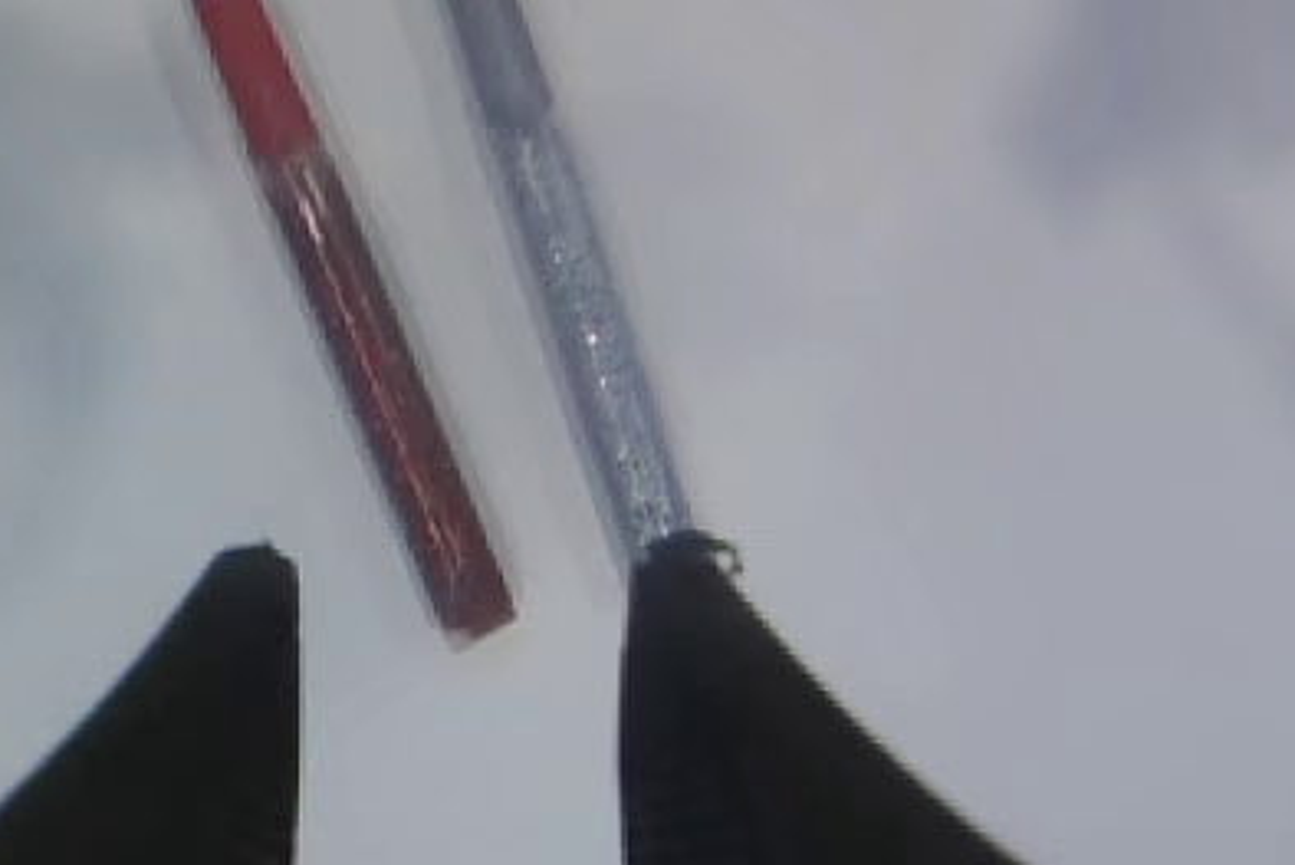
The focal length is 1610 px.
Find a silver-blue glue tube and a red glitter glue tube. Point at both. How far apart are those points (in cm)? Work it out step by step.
Silver-blue glue tube: at (612, 402), depth ≈ 30.8 cm
Red glitter glue tube: at (290, 162), depth ≈ 29.6 cm
Gap in the image plane ≈ 7.5 cm
Depth gap = 30.8 - 29.6 = 1.2 cm
Distance = √(gap in the image plane² + depth gap²) = √(7.5² + 1.2²) = 7.6 cm
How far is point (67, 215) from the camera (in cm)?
29.6
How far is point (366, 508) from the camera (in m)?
0.303
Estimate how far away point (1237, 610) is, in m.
0.325
